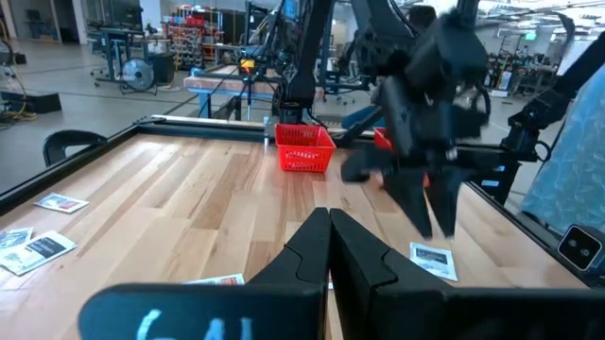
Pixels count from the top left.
Query: Check which of the surface at (88, 56) and the surface at (376, 156) is farther from the camera.
Result: The surface at (88, 56).
Query: closest to cam between the surface at (25, 106) and the surface at (517, 248)?
Result: The surface at (517, 248).
Query: So how much further back is the surface at (577, 138) than the surface at (460, 227), then?
Result: 1541 millimetres.
Query: depth from camera for the surface at (313, 48)
Result: 635 millimetres.
Query: The surface at (25, 106) to the surface at (517, 248), how far?
Result: 4372 millimetres.
